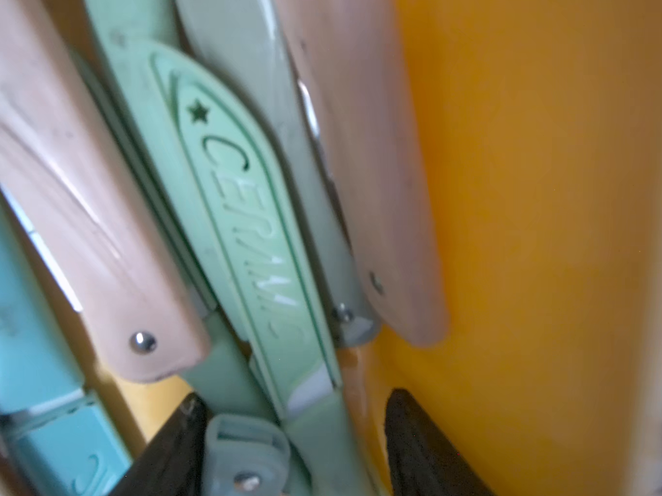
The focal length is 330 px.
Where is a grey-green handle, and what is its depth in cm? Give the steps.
Location: (246, 465)
Edge pixels: (203, 465), (288, 470)
Apparent size = √((288 - 203)² + (470 - 465)²) = 85 px
True size ≈ 2.1 cm
Distance = focal length · true size / apparent size = 330 · 2.1 / 85 = 8.2 cm
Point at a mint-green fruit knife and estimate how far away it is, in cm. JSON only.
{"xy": [250, 217], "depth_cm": 6.8}
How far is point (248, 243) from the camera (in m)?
0.070
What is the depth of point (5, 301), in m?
0.075
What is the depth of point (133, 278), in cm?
6.5
